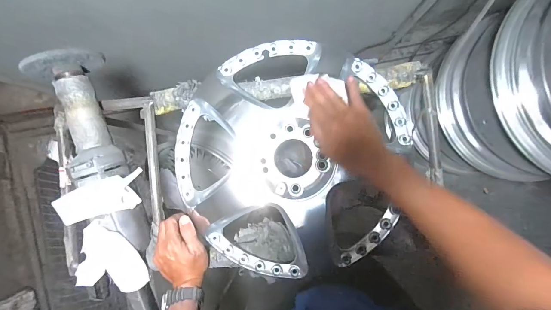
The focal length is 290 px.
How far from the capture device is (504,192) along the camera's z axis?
1.130m

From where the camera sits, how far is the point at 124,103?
56.4cm

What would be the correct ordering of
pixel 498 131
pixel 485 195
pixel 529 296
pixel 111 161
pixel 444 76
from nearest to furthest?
pixel 529 296, pixel 111 161, pixel 498 131, pixel 444 76, pixel 485 195

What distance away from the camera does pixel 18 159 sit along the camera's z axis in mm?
1226

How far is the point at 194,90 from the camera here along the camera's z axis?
1.805 ft

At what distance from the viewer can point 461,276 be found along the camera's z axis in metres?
0.340

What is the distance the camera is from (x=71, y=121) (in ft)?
1.673

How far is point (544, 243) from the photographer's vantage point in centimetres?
108.0

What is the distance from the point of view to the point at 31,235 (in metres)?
1.258

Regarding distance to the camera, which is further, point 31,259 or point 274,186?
point 31,259

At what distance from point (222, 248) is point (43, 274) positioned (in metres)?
1.228

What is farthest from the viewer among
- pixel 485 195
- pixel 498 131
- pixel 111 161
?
pixel 485 195

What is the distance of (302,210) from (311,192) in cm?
3.5

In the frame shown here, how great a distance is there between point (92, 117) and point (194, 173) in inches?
16.68

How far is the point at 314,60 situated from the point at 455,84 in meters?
0.503

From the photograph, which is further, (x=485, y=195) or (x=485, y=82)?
(x=485, y=195)

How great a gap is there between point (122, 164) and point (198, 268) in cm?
24.4

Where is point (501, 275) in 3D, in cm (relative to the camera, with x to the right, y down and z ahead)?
(24.0, 12.8, 30.3)

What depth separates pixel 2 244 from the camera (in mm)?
1203

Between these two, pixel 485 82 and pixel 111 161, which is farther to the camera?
pixel 485 82

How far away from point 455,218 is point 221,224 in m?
0.374

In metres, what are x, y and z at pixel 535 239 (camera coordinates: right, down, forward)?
(1.020, 0.333, 1.119)

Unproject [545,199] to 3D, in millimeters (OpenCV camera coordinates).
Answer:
(987, 161, 1042)
